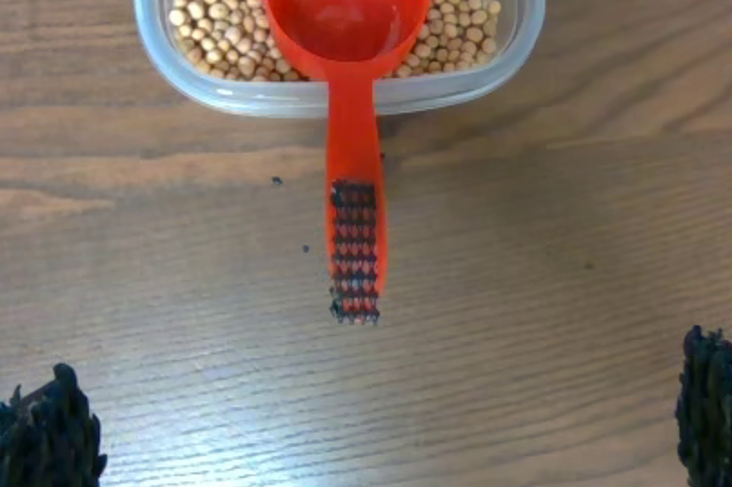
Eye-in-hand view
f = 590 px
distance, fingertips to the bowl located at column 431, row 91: 154 mm.
